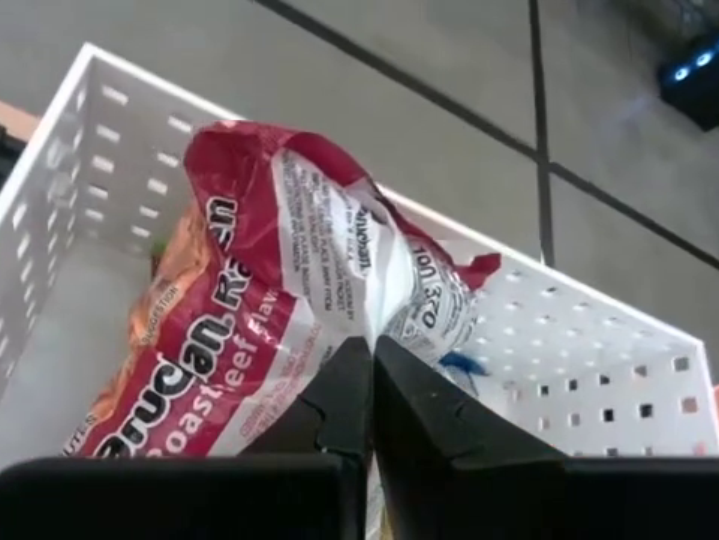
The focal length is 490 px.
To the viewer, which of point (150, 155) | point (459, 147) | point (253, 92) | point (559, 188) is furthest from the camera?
point (559, 188)

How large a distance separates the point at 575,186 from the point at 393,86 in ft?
3.218

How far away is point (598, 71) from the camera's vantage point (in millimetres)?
2821

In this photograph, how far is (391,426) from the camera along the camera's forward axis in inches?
3.24

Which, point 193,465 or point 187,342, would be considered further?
point 187,342

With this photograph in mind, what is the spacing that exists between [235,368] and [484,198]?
1.857m

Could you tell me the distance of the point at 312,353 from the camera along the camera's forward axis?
11.1cm

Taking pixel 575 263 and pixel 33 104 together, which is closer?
pixel 33 104

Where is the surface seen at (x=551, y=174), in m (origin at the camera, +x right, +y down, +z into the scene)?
(0.836, -0.415, 2.176)

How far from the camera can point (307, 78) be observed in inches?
64.74

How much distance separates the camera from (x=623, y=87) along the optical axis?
2916mm

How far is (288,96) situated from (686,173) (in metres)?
2.496

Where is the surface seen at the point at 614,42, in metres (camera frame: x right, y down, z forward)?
(1.573, -1.404, 3.096)

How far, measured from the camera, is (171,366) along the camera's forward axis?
0.353 ft

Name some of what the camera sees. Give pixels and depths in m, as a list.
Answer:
- red ramen packet (250, 300): 0.112 m

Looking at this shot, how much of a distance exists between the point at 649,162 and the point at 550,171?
2.994 feet

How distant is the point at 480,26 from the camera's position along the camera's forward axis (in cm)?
235.4

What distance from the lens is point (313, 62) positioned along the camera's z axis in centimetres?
169.0
